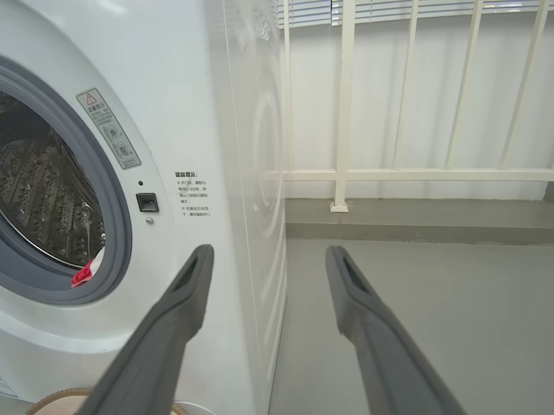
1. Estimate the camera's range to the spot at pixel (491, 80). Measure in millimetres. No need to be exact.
957
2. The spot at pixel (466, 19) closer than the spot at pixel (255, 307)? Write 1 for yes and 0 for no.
0
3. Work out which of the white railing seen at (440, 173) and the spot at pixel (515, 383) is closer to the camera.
spot at pixel (515, 383)
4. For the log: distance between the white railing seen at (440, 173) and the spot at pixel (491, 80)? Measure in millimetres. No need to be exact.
348
